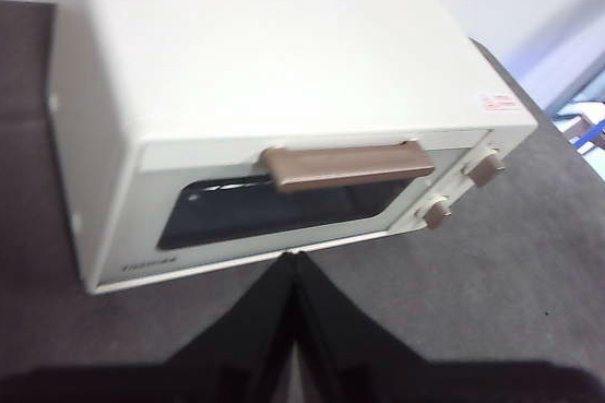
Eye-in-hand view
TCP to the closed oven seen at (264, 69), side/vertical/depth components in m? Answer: 0.020 m to the left, 0.018 m up, 0.221 m forward.
